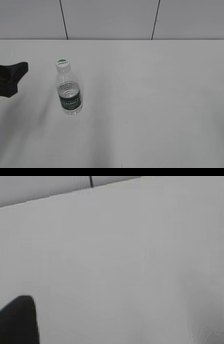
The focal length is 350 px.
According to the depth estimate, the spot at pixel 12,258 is forty-nine centimetres from the camera.
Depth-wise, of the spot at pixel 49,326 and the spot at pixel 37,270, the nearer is the spot at pixel 49,326.
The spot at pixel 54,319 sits forty-one centimetres from the camera.
